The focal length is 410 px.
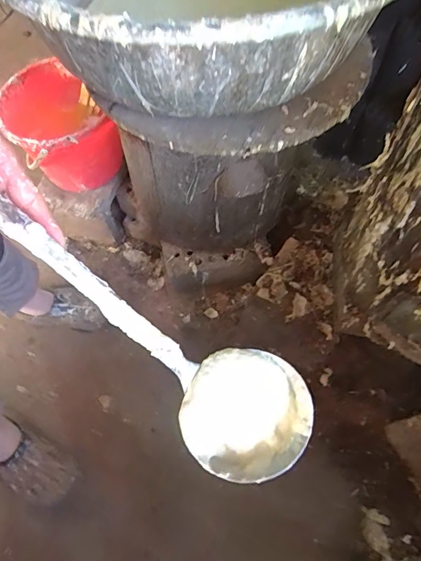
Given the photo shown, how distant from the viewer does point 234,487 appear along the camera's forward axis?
2.865 feet

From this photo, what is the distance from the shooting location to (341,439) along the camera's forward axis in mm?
936

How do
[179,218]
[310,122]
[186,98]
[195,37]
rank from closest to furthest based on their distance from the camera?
[195,37] → [186,98] → [310,122] → [179,218]

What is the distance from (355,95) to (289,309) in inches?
16.62

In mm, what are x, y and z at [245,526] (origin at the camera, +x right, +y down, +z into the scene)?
(62, 455, 861)

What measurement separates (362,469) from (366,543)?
0.391 ft

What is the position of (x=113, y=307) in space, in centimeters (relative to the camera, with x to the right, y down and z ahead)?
(-7.4, 1.8, 31.4)

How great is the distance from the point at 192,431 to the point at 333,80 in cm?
53.3

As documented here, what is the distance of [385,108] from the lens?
1.10 meters

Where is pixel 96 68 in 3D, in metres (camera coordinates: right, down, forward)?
(-0.135, -0.251, 0.445)

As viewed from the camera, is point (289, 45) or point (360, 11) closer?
point (360, 11)

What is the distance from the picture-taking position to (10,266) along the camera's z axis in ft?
2.47

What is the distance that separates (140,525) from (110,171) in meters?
0.73

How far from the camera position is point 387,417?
92.3cm

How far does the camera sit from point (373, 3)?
1.185 feet

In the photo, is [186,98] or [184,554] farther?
[184,554]

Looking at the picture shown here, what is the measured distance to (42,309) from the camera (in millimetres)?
966

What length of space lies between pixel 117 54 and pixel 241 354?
0.33 m

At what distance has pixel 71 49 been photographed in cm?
42.8

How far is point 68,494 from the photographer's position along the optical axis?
0.88 metres

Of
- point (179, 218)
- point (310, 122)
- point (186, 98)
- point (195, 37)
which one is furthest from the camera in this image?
point (179, 218)

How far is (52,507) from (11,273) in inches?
18.78

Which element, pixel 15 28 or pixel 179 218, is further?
pixel 15 28
